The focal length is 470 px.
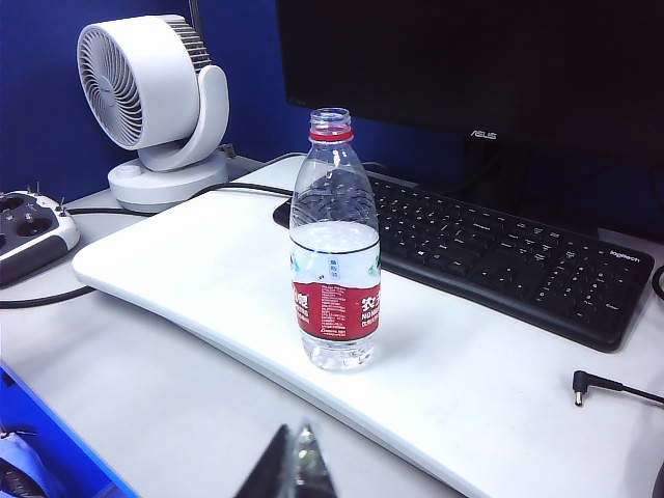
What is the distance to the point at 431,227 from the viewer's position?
22.97 inches

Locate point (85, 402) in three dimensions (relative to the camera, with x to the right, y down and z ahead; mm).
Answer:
(-238, 146, 447)

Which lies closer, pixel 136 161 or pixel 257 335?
pixel 257 335

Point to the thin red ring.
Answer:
(330, 134)

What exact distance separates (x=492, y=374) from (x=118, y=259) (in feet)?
1.49

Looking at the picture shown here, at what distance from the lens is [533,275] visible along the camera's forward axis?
0.50 meters

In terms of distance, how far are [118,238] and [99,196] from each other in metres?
0.30

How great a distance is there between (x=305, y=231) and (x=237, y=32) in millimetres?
698

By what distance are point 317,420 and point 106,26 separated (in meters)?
0.64

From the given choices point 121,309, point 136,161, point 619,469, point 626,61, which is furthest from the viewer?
point 136,161

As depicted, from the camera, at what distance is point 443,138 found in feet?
2.38

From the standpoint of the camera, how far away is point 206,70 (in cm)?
75.4

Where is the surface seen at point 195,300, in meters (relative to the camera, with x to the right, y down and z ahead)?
(-0.156, 0.058, 0.516)

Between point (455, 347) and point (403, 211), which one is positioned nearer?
point (455, 347)

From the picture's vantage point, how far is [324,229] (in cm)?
35.4

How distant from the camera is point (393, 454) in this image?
381 millimetres

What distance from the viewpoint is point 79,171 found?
0.86m

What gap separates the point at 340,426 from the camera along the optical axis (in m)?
0.41
